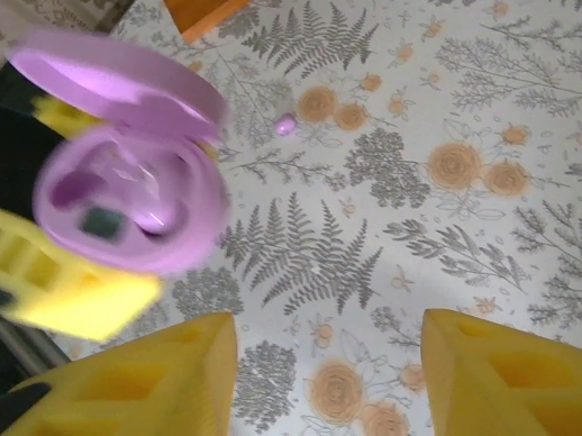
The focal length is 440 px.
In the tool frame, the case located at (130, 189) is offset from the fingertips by 5.6 cm left, 1.3 cm up and 4.1 cm forward.
